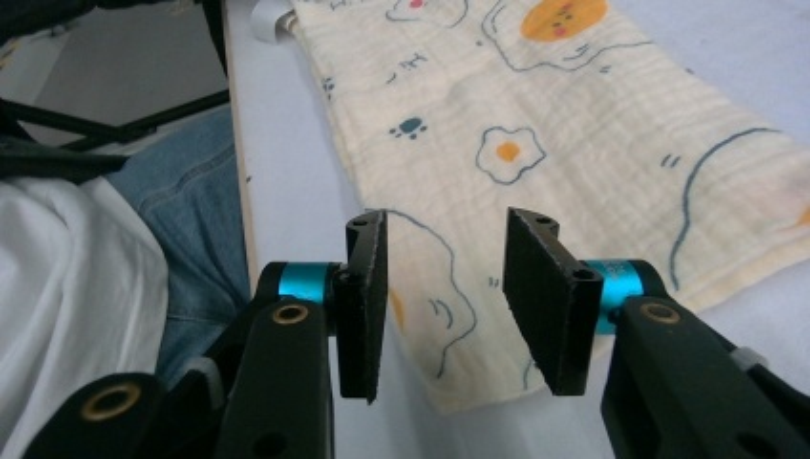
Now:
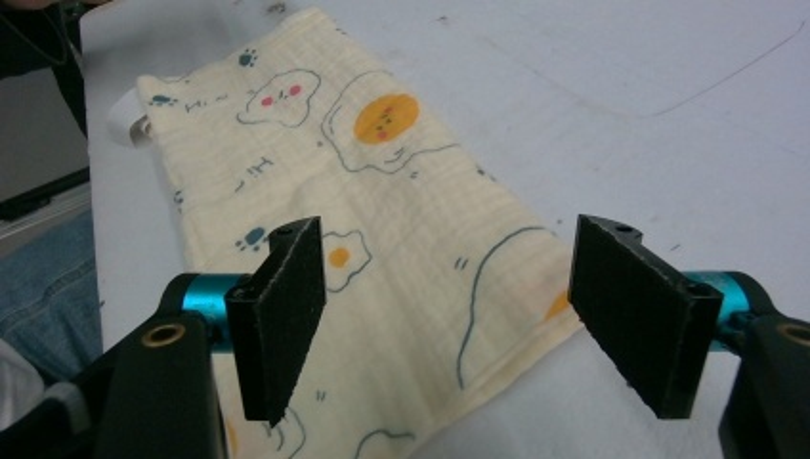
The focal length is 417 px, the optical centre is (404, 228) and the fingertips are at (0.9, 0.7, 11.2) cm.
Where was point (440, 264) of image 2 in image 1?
[640, 161]
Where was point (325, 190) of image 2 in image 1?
[488, 87]
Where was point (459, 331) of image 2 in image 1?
[669, 231]
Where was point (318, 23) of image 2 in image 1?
out of view
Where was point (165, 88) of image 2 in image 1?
out of view
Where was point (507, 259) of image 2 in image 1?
[736, 158]
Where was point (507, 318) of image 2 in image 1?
[740, 219]
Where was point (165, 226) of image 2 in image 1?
[311, 113]
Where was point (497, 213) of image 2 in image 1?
[717, 111]
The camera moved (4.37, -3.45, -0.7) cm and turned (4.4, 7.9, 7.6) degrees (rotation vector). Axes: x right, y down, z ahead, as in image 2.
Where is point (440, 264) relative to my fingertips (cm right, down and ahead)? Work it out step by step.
Match in image 1: (640, 161)
Lens distortion: small
Corrected for the turn = (640, 161) rotated by (-4.4, -7.9, -7.6) degrees = (559, 172)
Parallax in x = 559 - 440 = 119 px
Pixels from centre = 559 - 404 = 155 px
Depth = (focal length * move right - pixels from centre * move ahead) / parallax = (417 * 4.37 - 155 * (-0.7)) / 119 = (1822.29 - (-108.5)) / 119 = 1930.79 / 119 = 16.2 cm
Right of the camera = (x - centre x) * depth / focal length = (440 - 404) * 16.2 / 417 = 1.4 cm
Down from the camera = (y - centre y) * depth / focal length = (264 - 228) * 16.2 / 417 = 1.4 cm
From the fingertips = (right, down, depth) - fingertips = (1.4, 1.4, 16.2) - (0.9, 0.7, 11.2) = (0.5, 0.7, 5.0) cm
Is that point where the fingertips would close? no
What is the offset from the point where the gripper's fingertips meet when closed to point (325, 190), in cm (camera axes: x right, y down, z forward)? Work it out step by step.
Match in image 1: (488, 87)
Lens distortion: small
Corrected for the turn = (488, 87) rotated by (-4.4, -7.9, -7.6) degrees = (412, 118)
Parallax in x = 412 - 325 = 87 px
Pixels from centre = 412 - 404 = 8 px
Depth = (focal length * move right - pixels from centre * move ahead) / parallax = (417 * 4.37 - 8 * (-0.7)) / 87 = (1822.29 - (-5.6)) / 87 = 1827.89 / 87 = 21.0 cm
Right of the camera = (x - centre x) * depth / focal length = (325 - 404) * 21.0 / 417 = -4.0 cm
Down from the camera = (y - centre y) * depth / focal length = (190 - 228) * 21.0 / 417 = -1.9 cm
From the fingertips = (right, down, depth) - fingertips = (-4.0, -1.9, 21.0) - (0.9, 0.7, 11.2) = (-4.9, -2.6, 9.8) cm
Is that point where the fingertips would close? no
